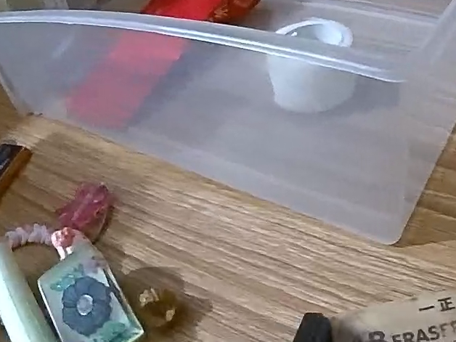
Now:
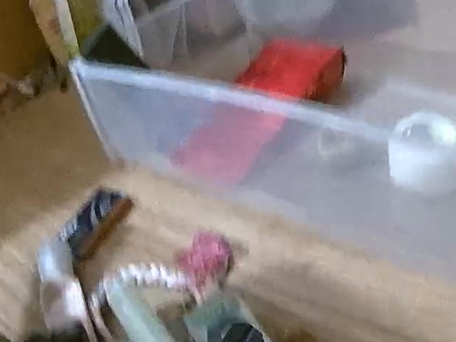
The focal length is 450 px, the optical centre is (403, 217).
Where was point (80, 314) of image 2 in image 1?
out of view
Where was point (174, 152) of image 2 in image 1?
[63, 95]
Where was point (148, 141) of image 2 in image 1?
[41, 86]
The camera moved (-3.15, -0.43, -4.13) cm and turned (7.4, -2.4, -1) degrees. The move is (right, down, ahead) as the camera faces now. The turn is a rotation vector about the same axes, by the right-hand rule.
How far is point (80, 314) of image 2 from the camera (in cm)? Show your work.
Same point in image 1: out of view, so can't triangulate
Depth ≈ 15.9 cm
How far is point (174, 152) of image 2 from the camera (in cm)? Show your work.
Same point in image 1: (63, 95)
Lens distortion: too large to triangulate
Depth ≈ 21.7 cm
